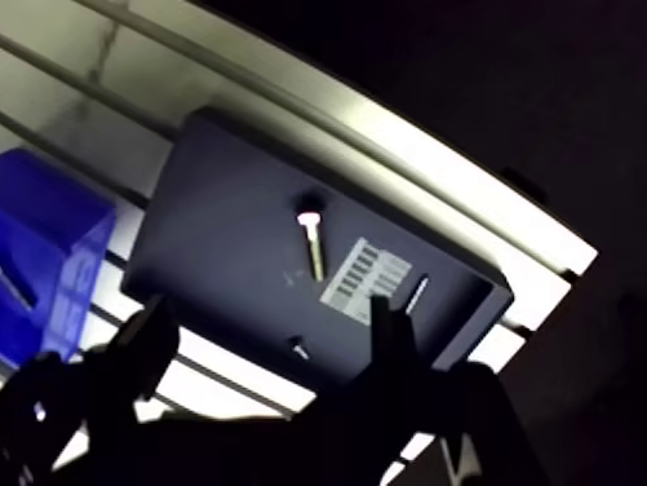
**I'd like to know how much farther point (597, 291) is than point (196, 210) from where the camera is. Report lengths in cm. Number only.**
103.2

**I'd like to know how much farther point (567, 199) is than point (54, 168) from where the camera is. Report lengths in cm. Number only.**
93.2

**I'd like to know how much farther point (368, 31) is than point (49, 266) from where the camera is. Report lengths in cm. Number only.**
78.0

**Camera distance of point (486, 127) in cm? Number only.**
117.4

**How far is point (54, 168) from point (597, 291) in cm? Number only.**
144.9

